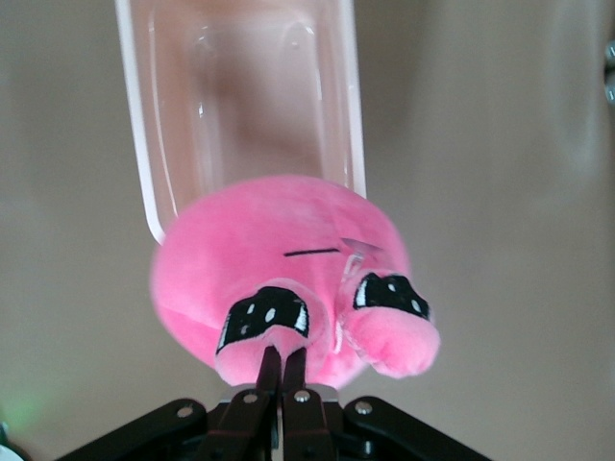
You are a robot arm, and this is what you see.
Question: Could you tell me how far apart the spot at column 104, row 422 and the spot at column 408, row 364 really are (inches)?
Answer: About 24 inches.

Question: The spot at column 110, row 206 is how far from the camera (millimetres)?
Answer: About 535 millimetres.

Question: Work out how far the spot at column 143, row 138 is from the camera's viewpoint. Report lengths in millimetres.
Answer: About 387 millimetres.

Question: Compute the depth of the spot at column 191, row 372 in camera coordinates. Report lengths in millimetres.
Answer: About 571 millimetres.

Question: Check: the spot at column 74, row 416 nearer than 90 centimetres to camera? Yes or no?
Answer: Yes.

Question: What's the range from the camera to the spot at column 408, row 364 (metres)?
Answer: About 0.16 metres.

